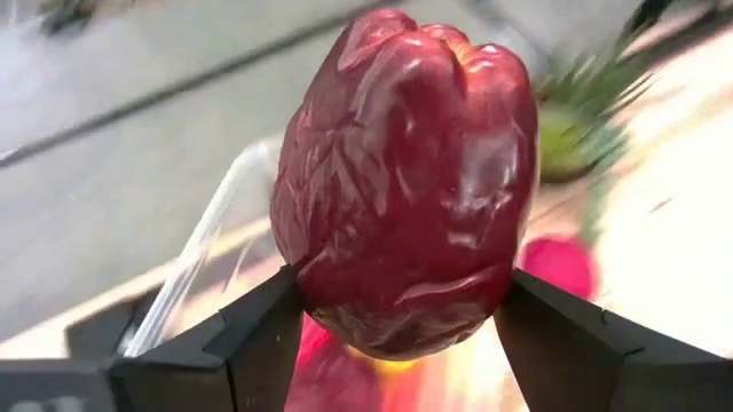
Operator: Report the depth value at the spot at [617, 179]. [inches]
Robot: 15.7 inches
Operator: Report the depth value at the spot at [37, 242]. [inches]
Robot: 57.0 inches
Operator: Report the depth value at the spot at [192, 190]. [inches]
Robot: 59.3 inches
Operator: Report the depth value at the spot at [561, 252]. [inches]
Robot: 12.1 inches
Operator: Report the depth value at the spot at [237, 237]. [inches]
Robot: 15.4 inches
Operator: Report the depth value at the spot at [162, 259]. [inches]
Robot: 54.1 inches
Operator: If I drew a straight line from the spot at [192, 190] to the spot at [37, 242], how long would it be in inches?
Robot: 24.8 inches
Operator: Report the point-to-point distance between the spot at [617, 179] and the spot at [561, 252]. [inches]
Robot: 6.3 inches
